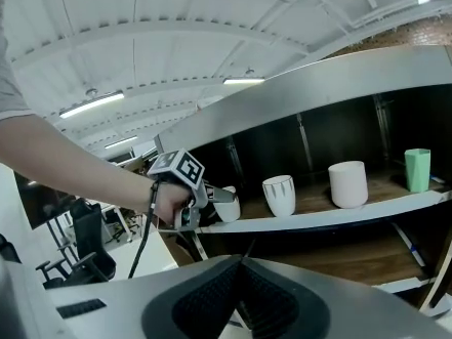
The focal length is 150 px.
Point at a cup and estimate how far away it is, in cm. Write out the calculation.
Pixel: (279, 187)
Edge pixels: (266, 199), (294, 193)
Size in pixels = √((294 − 266)² + (199 − 193)²) = 29 px
Physical size ≈ 7.0 cm
Distance = focal length × physical size / size in pixels = 150 × 7.0 / 29 = 36.2 cm
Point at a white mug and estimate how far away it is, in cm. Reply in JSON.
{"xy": [229, 211], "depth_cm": 44.2}
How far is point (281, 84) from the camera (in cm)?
24.8
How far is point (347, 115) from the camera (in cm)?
56.9
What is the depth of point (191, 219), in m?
0.292
